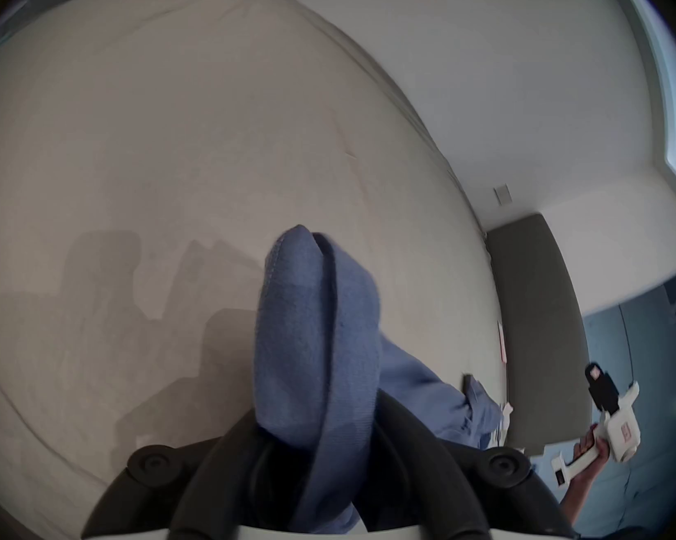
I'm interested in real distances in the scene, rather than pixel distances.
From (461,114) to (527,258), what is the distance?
38.79 inches

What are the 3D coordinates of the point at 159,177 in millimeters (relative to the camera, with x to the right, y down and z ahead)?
(-130, -69, 129)

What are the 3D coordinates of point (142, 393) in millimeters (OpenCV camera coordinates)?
(-113, 72, 90)

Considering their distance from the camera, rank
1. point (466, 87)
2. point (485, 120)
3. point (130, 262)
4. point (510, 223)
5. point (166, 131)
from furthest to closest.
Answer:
point (510, 223) → point (485, 120) → point (466, 87) → point (166, 131) → point (130, 262)

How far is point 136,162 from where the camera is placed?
116 mm

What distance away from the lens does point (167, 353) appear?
110mm

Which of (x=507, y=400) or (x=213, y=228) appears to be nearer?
(x=213, y=228)

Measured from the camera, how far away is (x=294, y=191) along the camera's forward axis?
22.7 cm

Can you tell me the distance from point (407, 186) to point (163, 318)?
1.641ft

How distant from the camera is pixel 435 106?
3.169 ft

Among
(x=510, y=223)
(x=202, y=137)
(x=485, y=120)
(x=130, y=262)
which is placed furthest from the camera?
(x=510, y=223)

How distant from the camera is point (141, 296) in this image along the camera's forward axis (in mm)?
107

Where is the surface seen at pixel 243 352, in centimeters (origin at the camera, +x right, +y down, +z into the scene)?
(-6.5, 5.8, 14.6)

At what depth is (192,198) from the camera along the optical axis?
0.147 m

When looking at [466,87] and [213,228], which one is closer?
[213,228]

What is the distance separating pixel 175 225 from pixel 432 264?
44.1 centimetres

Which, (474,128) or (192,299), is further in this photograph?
(474,128)

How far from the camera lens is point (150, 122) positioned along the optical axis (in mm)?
126

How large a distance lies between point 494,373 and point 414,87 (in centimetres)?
136.5

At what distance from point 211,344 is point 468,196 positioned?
1.690 m

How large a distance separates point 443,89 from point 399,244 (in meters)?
1.113

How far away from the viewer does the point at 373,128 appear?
0.467m

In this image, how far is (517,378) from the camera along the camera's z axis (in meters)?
0.916
